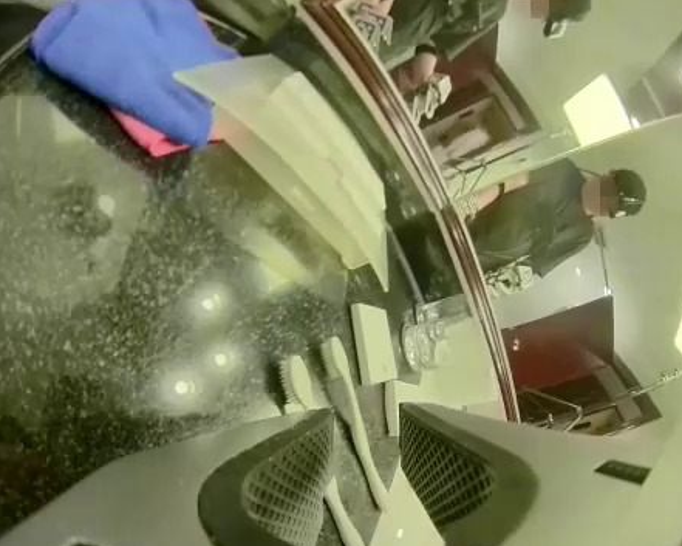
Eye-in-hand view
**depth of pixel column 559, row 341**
1.373 meters

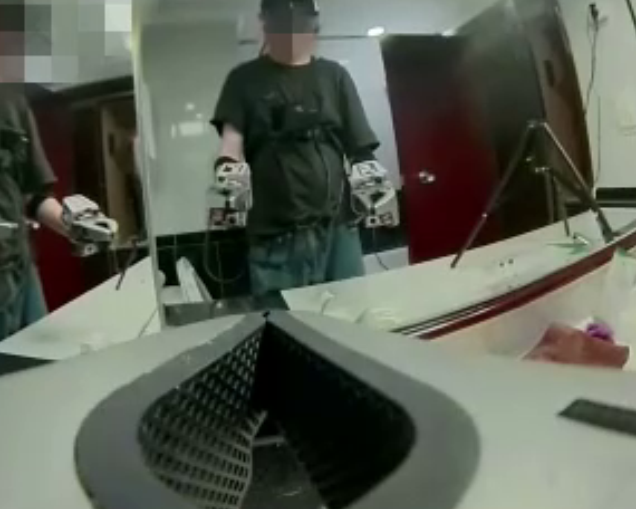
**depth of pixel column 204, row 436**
0.086 meters

